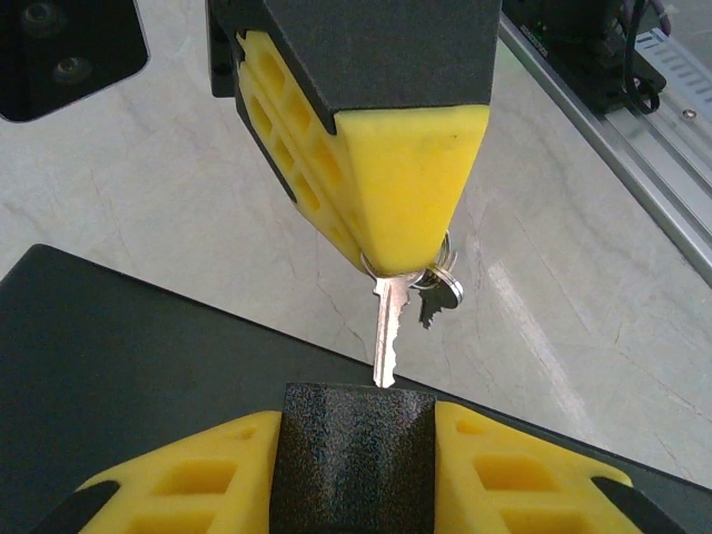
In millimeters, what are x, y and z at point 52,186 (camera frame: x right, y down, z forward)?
(-244, -67, 355)

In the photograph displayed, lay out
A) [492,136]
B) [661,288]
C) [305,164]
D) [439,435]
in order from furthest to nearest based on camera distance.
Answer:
[492,136] > [661,288] > [305,164] > [439,435]

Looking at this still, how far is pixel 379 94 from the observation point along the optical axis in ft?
0.269

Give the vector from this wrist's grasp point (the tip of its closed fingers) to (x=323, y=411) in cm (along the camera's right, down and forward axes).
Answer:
(-0.6, -0.7, -0.6)

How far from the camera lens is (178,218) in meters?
0.336

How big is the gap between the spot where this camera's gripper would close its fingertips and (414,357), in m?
0.194

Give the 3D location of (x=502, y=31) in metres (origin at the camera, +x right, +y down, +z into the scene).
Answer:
(0.148, -0.229, 0.419)

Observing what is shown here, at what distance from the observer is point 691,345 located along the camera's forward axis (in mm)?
279

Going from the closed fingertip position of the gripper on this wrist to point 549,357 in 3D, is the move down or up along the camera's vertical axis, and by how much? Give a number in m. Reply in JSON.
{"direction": "down", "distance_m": 0.022}

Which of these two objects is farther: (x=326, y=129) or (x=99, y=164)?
(x=99, y=164)

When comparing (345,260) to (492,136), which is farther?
(492,136)

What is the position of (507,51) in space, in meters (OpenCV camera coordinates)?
(0.149, -0.205, 0.409)

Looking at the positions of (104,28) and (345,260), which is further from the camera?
(345,260)

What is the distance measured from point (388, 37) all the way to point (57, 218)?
350mm

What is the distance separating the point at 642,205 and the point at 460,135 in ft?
1.044

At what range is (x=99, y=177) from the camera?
1.173 feet

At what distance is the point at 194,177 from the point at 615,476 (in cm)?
35.0

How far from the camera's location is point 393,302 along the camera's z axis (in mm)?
100

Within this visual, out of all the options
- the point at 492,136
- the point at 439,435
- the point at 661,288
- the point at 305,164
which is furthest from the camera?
the point at 492,136

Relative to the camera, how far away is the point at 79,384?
0.103 m

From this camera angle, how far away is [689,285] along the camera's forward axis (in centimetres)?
29.7

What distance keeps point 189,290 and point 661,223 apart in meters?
0.349

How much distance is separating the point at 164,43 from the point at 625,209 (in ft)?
1.459

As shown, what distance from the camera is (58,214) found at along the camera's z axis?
0.342 metres

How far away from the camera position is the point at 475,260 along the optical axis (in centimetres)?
31.1

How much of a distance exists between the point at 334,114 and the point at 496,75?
1.227ft

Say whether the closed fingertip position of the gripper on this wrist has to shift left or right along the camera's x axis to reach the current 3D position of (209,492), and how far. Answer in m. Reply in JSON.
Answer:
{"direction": "left", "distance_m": 0.020}
